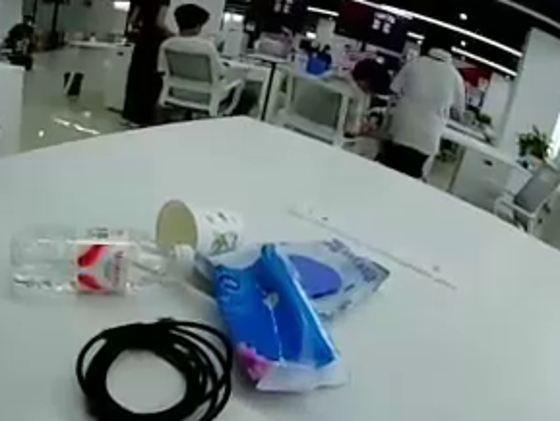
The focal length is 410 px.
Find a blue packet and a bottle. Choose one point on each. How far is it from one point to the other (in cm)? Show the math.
Blue packet: pixel (283, 346), depth: about 32.3 cm
Bottle: pixel (51, 259), depth: about 35.3 cm
Difference in the image plane: about 21.9 cm
Depth difference = 35.3 - 32.3 = 3.0 cm
Distance = sqrt(difference in the image plane^2 + depth difference^2) = sqrt(21.9^2 + 3.0^2) = 22.1 cm
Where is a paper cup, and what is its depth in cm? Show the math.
Position in the image: (210, 231)
Opposite edges: (157, 221), (240, 237)
Apparent span = sqrt((240 - 157)^2 + (237 - 221)^2) = 85 px
Physical span: about 9.4 cm
Distance from the camera = focal length * physical span / apparent span = 410 * 9.4 / 85 = 45.3 cm
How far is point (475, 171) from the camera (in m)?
2.631
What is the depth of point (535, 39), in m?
3.563
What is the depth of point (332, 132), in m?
2.442
